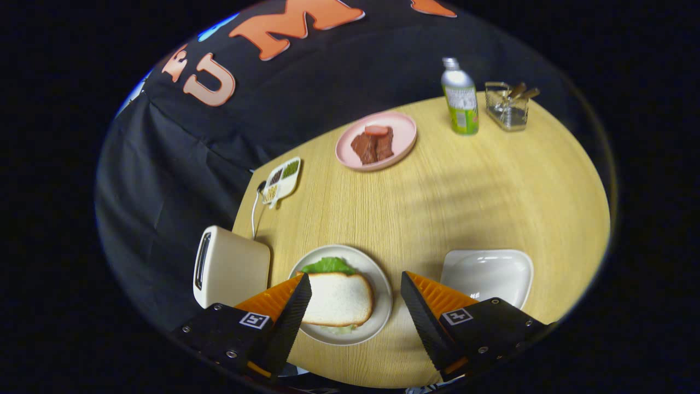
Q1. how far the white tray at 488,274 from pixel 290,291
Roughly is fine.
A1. 9 in

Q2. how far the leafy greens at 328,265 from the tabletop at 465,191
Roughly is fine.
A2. 10 in

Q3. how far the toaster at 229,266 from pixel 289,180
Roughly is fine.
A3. 13 in

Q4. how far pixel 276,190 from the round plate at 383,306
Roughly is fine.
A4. 18 in

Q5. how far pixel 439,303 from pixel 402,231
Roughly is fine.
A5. 8 in

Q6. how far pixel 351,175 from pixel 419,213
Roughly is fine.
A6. 8 in

